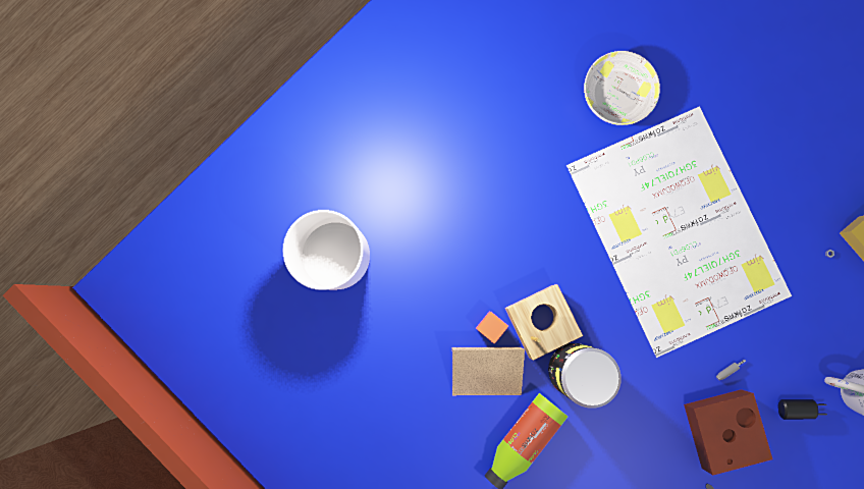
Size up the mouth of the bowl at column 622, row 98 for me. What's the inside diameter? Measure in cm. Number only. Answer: 10.2
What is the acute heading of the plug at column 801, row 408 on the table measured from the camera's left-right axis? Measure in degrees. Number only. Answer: 0
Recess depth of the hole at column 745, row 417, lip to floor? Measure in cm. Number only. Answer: 0.8
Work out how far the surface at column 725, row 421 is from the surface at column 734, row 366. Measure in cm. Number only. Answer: 8.0
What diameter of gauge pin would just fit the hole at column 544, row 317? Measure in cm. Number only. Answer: 3.7
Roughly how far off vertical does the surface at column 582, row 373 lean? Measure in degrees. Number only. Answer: 90
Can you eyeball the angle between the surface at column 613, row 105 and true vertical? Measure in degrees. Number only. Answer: 90
